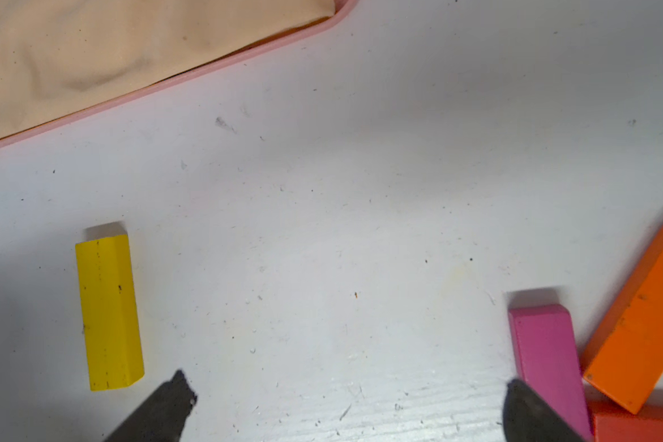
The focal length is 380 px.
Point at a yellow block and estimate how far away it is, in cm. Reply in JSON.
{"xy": [107, 293], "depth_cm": 24.6}
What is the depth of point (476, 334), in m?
0.220
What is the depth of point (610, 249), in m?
0.211
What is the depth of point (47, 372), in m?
0.266
